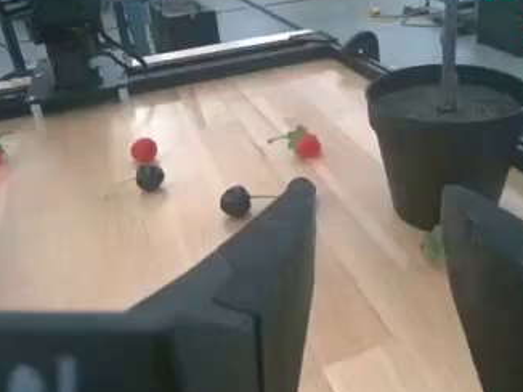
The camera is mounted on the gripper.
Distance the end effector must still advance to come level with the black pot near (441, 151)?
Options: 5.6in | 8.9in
8.9in
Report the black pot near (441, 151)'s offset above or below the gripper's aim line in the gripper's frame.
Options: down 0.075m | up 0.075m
down 0.075m
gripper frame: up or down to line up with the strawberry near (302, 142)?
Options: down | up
down
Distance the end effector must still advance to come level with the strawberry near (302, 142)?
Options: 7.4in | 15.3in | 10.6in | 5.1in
15.3in
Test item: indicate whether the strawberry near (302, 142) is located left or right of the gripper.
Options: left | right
left
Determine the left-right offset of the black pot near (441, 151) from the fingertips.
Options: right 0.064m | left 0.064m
right 0.064m
